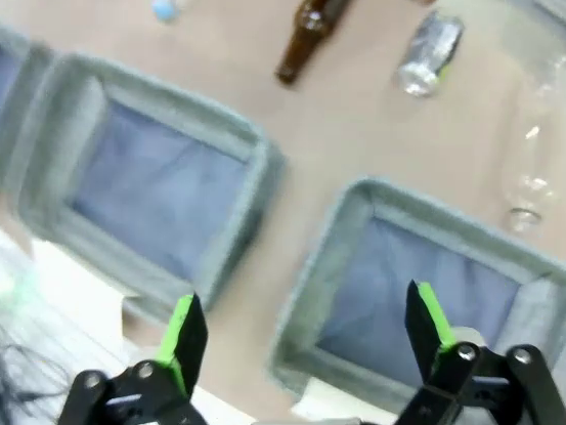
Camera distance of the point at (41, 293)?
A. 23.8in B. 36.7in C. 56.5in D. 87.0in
A. 23.8in
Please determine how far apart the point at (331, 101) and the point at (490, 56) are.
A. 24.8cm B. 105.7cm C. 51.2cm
A. 24.8cm
